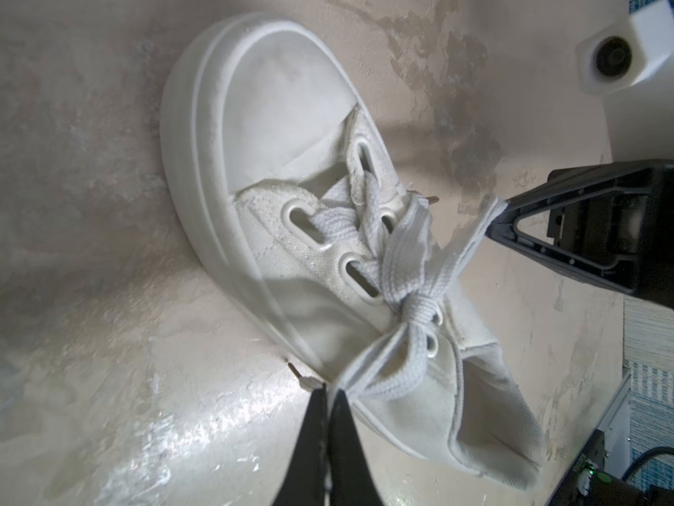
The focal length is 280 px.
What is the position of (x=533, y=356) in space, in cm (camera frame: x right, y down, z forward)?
(23.9, 11.7, 35.4)

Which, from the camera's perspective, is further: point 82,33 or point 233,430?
point 233,430

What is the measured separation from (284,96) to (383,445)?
0.737 ft

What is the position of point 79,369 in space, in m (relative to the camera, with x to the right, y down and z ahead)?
(-0.104, 0.044, 0.112)

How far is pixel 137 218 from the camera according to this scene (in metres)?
0.119

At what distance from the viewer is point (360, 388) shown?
97 mm

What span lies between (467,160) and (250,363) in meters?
0.232

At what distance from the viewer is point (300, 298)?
0.111 m

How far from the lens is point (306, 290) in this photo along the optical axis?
0.112 m

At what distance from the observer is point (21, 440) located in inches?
4.11

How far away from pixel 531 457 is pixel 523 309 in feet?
0.745

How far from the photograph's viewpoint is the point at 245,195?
0.340 ft

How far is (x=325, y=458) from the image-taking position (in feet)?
0.223

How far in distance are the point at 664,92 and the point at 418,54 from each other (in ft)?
0.455

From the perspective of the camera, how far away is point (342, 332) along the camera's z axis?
0.112 meters

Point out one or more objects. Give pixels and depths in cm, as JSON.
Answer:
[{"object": "knot", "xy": [416, 307], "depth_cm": 11.1}]

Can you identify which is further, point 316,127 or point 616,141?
point 616,141

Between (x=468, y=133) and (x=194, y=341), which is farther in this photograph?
(x=468, y=133)
